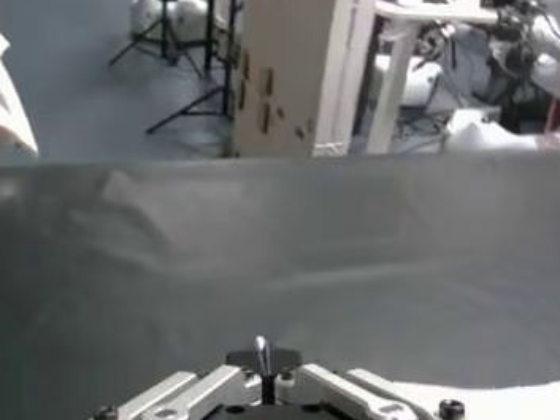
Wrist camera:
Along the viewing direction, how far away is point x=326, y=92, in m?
about 1.365m

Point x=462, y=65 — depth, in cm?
about 396.8cm

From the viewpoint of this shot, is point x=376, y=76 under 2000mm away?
no

